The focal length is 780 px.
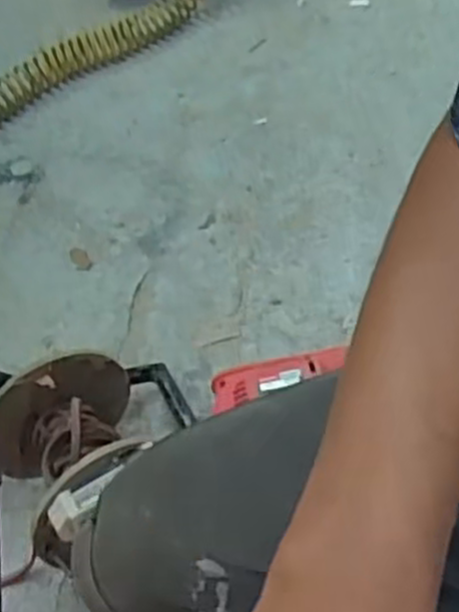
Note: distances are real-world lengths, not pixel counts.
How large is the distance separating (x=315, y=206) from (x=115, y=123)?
0.37 meters

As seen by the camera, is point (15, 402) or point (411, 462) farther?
point (15, 402)

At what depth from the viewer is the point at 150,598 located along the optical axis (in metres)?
0.45

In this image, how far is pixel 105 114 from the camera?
48.64 inches

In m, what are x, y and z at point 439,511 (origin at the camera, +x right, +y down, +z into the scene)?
(0.076, 0.074, 0.291)

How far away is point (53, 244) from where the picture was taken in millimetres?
1064

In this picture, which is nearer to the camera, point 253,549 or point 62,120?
point 253,549

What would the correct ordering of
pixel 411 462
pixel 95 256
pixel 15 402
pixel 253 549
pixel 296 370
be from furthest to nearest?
1. pixel 95 256
2. pixel 296 370
3. pixel 15 402
4. pixel 253 549
5. pixel 411 462

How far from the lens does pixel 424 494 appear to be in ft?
0.96

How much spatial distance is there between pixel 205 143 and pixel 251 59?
237 millimetres

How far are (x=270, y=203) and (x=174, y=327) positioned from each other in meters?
0.24

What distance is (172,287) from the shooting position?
0.99 m

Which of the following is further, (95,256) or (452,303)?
(95,256)

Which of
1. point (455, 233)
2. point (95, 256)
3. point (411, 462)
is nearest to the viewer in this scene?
point (411, 462)

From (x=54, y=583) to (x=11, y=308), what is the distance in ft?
1.17

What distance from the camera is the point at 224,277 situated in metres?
0.99

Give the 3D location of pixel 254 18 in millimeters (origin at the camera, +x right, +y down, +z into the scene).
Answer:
(47, -523, 1385)

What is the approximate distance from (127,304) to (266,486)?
553 mm

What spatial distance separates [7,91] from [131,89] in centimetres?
20.3

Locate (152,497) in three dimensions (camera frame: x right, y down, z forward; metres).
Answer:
(-0.044, 0.109, 0.457)

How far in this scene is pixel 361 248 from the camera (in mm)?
990

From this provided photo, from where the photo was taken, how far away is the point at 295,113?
1.19 meters

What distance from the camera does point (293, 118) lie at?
118.2 cm
